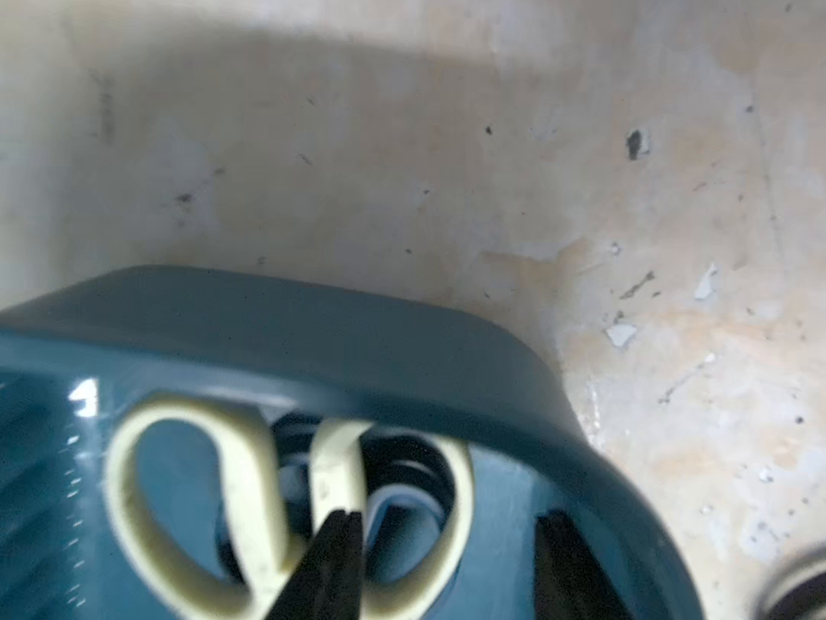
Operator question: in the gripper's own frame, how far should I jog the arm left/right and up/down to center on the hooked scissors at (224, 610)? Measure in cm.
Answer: 5.2 cm left and 4.5 cm down
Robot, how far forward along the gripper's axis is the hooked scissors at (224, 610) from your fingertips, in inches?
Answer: 0.6 in
